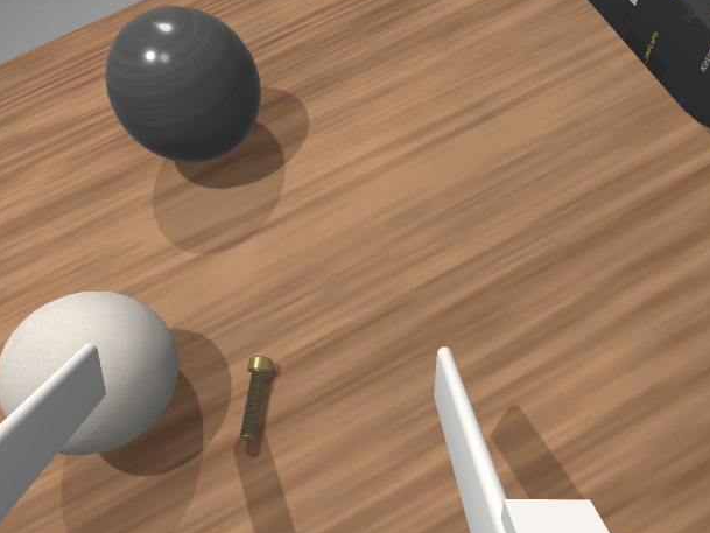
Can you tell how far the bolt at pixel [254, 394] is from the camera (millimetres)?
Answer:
179 mm
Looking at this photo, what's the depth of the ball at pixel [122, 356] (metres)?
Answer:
0.151 m
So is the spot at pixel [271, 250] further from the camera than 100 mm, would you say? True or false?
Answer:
true
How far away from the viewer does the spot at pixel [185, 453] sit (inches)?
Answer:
7.0 in
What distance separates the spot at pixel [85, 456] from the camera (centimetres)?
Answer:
18.5 cm
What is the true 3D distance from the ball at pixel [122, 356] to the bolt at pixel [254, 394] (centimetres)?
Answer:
4.9 cm
